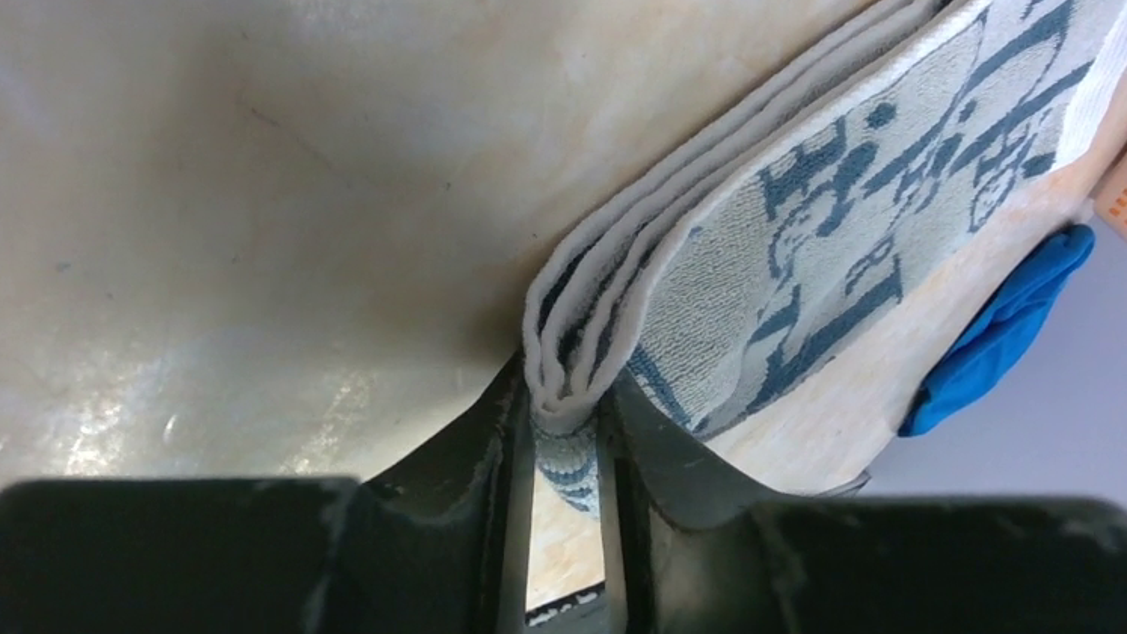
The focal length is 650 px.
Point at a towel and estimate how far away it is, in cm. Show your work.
Pixel: (991, 346)
Edge pixels: (918, 433), (1088, 227)
Size in the image = sqrt((1088 - 918)^2 + (433 - 227)^2) = 267 px
Actual size ≈ 24.1 cm
Distance = focal length * actual size / size in the image = 650 * 24.1 / 267 = 58.7 cm
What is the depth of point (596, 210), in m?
0.13
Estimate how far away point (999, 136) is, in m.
0.22
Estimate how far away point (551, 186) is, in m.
0.12
